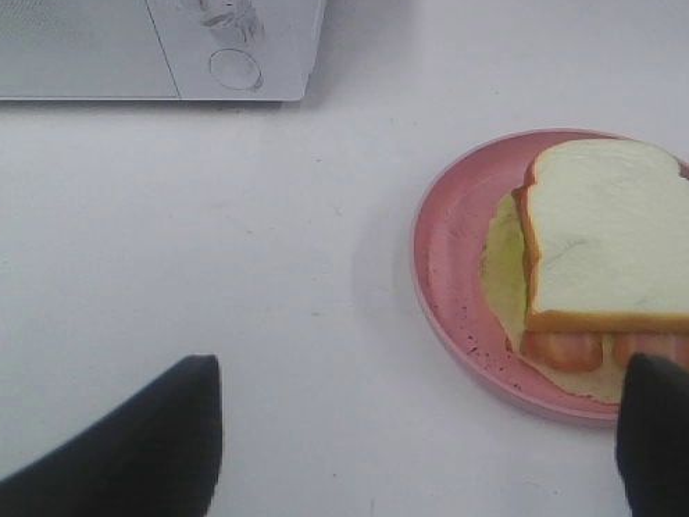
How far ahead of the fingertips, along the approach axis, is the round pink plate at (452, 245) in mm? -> 310 mm
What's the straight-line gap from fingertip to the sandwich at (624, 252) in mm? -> 285 mm
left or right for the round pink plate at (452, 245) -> right
